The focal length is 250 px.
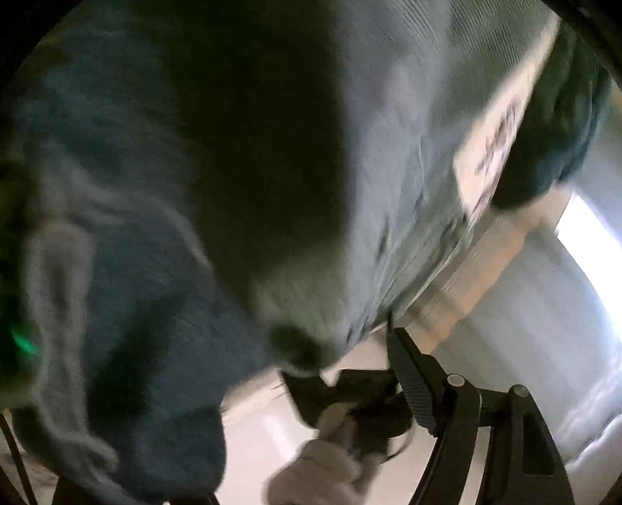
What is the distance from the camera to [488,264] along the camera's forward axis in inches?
50.41

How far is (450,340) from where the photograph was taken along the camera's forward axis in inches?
51.70

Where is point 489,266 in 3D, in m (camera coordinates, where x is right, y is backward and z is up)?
(1.144, -1.278, -0.080)

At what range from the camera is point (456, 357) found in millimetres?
1280

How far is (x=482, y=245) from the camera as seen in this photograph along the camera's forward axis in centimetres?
130.7

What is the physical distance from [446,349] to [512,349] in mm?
504

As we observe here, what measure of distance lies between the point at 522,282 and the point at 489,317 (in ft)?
1.138

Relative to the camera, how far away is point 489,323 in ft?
4.040

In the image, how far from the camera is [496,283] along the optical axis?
1.247 metres

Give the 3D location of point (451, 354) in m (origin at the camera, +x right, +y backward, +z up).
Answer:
(0.902, -1.297, -0.650)

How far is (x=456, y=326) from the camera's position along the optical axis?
1.313 meters

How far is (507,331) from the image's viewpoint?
3.832 ft

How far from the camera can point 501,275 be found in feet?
4.063

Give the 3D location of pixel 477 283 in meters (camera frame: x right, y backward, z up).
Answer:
(1.059, -1.297, -0.187)
